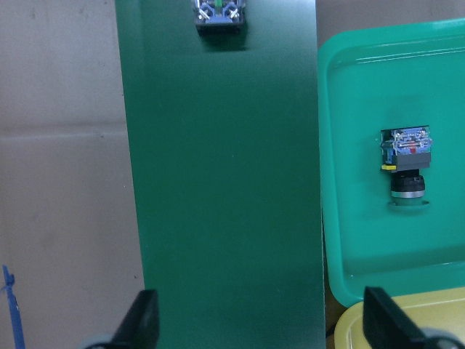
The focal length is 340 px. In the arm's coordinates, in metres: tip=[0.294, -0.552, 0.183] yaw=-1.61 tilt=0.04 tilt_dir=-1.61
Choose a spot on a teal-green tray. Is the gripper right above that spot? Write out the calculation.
Teal-green tray: at (389, 76)
Going straight down, the gripper lands at: (243, 235)
Offset right in the image ≈ 0.148 m
Offset up in the image ≈ 0.136 m
Image right, in the arm's axes = (cos(yaw), sin(yaw)) = (cos(-1.61), sin(-1.61)) = (-0.039, -0.999)
Image up, in the arm's axes = (-sin(yaw), cos(yaw)) = (0.999, -0.039)
Move = offset right × image right + offset up × image up = 0.148 × (-0.039, -0.999) + 0.136 × (0.999, -0.039) = (0.130, -0.153) m
New position = tip + move = (0.294, -0.552) + (0.130, -0.153) = (0.424, -0.705) m
Length of the move = √(0.130² + (-0.153)²) = 0.201 m
Lined up (within 0.02 m)? 0.201 ≥ 0.02, so no
